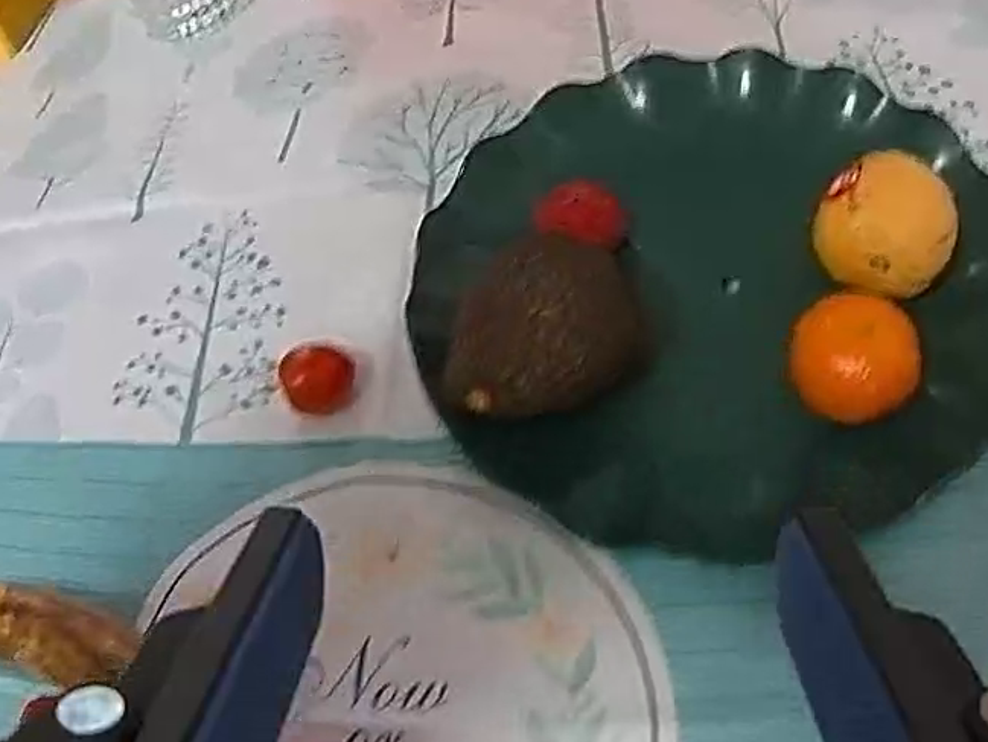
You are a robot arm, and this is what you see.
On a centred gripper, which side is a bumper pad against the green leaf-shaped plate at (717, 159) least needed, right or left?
left
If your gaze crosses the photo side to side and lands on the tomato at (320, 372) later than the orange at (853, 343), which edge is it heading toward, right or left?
left
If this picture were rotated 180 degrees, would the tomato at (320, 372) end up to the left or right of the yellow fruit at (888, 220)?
right
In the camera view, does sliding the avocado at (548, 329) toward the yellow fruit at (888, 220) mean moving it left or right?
right
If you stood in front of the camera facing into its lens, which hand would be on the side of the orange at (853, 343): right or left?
left
